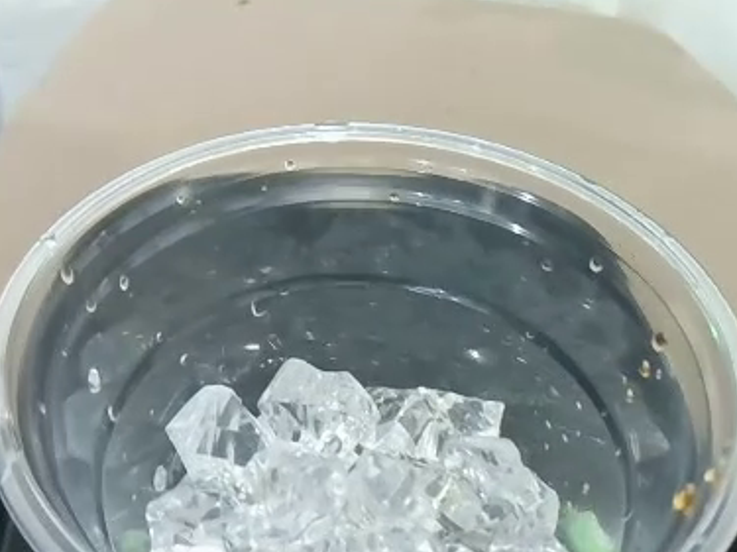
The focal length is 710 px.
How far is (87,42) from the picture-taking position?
0.550 m

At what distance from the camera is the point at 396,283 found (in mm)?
146

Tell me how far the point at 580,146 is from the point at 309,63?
0.212 meters

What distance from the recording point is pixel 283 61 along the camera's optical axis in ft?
1.730

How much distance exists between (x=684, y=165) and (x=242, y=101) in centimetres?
30.1

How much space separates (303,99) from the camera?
47.3cm

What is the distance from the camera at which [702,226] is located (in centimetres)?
38.6

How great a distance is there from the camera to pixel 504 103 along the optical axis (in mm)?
488

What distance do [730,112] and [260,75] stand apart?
385 millimetres

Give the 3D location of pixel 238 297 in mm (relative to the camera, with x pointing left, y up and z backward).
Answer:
(26, -4, -141)

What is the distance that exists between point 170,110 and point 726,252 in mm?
354

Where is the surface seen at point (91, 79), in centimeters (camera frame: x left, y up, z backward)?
(20.5, 14.9, -49.2)

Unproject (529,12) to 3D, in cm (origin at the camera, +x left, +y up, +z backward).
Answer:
(-15.9, 26.6, -67.2)

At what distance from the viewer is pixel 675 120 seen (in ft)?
1.669

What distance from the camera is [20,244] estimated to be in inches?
12.79

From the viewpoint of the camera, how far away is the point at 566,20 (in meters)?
0.669
